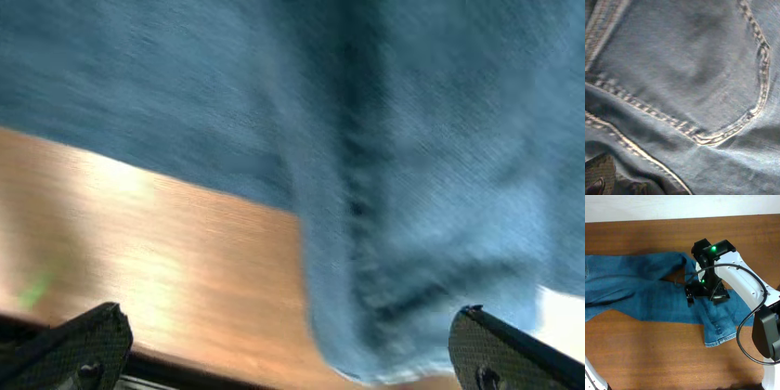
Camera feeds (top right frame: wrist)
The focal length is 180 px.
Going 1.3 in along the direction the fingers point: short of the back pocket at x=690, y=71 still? yes
